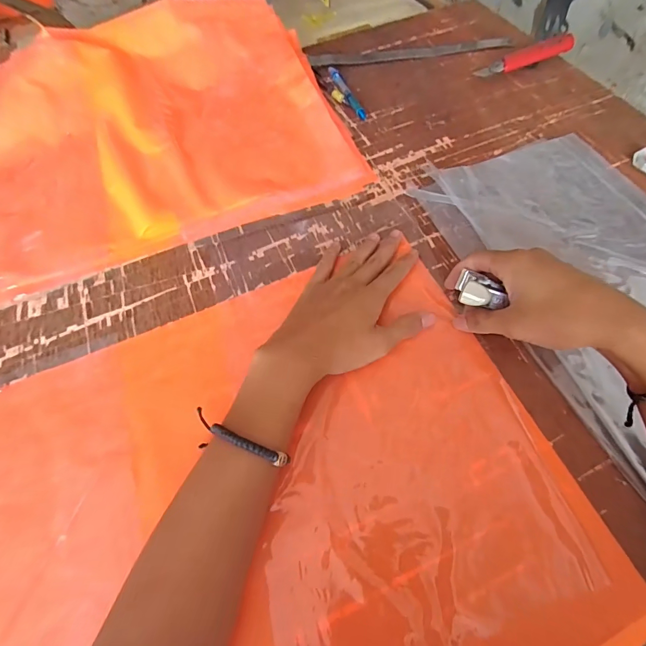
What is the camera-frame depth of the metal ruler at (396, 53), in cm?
58.1
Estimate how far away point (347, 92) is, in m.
0.52
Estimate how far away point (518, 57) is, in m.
0.53
